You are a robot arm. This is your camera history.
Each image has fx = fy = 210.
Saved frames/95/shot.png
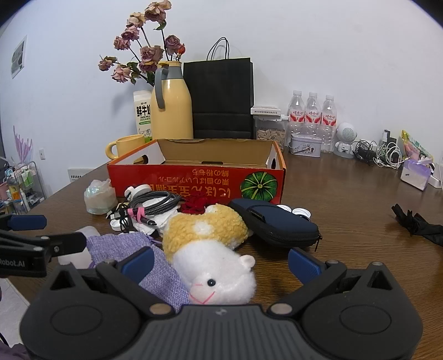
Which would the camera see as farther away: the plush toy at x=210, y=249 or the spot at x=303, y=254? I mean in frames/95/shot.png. plush toy at x=210, y=249
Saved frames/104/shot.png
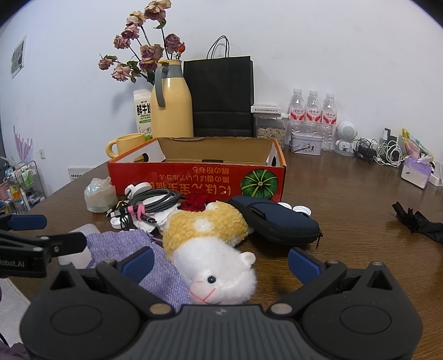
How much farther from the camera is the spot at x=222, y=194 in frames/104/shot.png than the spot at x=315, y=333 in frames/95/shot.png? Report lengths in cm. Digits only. 30.1
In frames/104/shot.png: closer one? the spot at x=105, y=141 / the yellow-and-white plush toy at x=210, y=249 yellow-and-white plush toy at x=210, y=249
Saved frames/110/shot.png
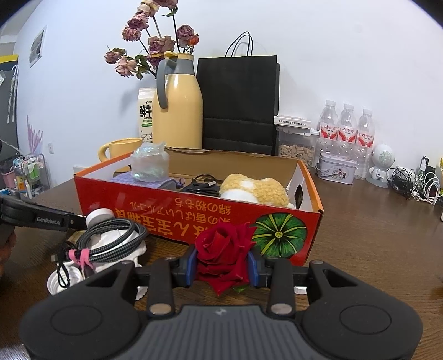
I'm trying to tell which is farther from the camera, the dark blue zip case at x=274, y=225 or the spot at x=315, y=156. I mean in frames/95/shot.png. spot at x=315, y=156
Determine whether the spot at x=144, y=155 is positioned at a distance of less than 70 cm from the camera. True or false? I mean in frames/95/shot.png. True.
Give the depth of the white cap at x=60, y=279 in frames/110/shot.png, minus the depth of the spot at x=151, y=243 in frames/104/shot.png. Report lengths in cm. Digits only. -9.7
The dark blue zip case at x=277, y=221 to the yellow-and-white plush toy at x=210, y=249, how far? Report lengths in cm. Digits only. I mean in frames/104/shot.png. 7.3
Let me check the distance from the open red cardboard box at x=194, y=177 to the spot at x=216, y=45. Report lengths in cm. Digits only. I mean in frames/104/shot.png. 65.4
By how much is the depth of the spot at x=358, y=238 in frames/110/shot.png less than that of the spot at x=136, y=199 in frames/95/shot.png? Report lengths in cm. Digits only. 6.9
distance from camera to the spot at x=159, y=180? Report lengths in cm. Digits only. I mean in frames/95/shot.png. 34.8
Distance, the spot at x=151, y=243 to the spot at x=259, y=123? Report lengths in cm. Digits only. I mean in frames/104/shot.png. 56.0
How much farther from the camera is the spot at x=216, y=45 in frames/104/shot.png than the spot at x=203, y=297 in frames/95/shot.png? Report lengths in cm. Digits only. 49.7
